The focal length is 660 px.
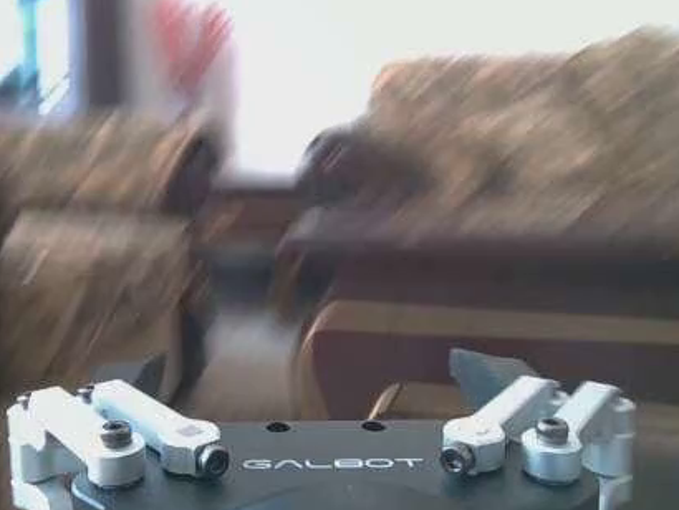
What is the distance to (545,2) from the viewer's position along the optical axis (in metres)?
2.013

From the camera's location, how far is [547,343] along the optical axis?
712 mm

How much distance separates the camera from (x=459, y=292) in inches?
23.75

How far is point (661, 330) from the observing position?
2.226ft

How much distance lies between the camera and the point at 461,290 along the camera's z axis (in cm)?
60.3

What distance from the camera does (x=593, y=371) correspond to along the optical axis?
0.699 metres

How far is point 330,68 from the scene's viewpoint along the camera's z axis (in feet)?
7.099

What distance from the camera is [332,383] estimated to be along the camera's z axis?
2.222 ft
